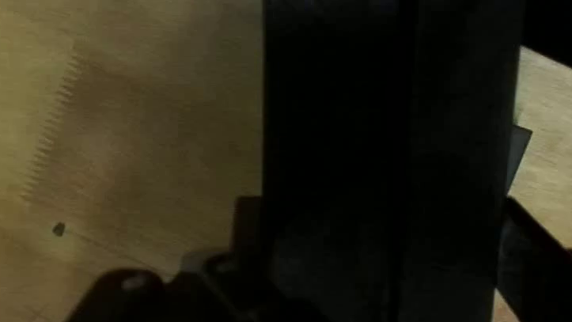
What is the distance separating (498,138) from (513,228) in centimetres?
2.3

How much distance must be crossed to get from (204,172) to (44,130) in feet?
0.23

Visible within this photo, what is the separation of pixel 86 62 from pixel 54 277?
0.10 m

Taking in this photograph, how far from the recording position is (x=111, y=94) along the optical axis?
0.786ft

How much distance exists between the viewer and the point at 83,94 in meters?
0.24

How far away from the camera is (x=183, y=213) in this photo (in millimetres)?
249

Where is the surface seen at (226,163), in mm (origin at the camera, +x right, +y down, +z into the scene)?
(-25, 1, 246)

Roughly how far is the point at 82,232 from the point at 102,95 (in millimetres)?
60

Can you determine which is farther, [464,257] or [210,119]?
[210,119]

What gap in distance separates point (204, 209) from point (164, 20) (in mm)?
81

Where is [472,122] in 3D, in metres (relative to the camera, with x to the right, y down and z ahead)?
(0.047, -0.010, 0.148)

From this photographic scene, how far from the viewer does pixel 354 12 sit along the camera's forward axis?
140mm

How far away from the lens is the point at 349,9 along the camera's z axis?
5.48 inches

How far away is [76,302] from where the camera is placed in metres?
0.26

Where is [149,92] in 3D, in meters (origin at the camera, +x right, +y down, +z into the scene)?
(-0.057, -0.028, 0.240)

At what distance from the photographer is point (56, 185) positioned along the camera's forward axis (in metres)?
0.25

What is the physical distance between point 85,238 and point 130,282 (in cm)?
15.0

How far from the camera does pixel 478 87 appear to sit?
0.14 meters

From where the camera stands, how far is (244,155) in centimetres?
24.5

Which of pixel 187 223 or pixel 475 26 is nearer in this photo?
pixel 475 26
